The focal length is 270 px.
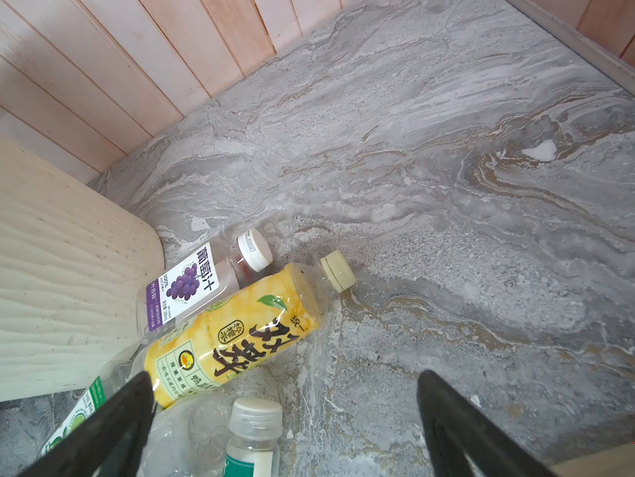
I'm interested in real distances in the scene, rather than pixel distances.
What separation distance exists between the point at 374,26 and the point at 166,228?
384mm

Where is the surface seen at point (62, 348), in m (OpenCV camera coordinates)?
(-0.240, 0.098, 0.223)

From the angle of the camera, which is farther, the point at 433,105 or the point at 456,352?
the point at 433,105

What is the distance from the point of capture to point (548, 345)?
0.201 m

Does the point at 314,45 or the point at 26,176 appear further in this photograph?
the point at 314,45

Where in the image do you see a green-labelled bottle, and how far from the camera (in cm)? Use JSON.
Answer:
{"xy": [253, 437], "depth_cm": 19.1}

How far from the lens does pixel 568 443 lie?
18.3 centimetres

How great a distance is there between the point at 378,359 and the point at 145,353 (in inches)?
8.08

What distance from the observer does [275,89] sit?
382 millimetres

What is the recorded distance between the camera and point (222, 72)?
43.9 centimetres

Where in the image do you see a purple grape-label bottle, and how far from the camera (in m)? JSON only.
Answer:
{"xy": [185, 284], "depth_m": 0.262}

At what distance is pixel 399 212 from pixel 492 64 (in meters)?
0.171

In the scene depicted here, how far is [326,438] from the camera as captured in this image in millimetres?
218

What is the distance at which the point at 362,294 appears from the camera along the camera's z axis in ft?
0.811

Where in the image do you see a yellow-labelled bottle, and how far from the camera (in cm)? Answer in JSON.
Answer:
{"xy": [235, 330], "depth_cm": 20.6}

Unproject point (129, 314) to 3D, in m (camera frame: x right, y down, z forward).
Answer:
(-0.212, 0.080, 0.277)

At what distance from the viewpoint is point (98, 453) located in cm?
5.8

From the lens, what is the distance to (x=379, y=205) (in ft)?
0.890

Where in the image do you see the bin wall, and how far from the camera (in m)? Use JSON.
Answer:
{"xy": [25, 268], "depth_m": 0.186}

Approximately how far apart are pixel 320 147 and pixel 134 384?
0.948 feet

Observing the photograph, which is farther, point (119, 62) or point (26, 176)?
point (119, 62)
